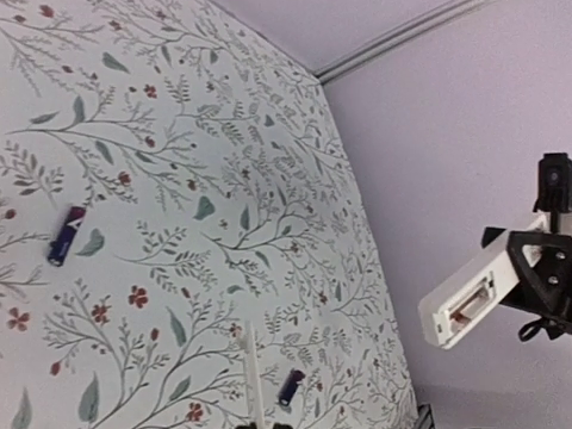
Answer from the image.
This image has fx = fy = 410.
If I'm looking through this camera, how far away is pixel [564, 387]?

58.3 cm

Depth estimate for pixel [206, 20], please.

51.4 cm

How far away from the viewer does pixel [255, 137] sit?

50.5 cm

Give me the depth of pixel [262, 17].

65.7 cm

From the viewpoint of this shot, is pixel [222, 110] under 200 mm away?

nope

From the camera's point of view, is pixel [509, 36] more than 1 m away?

nope

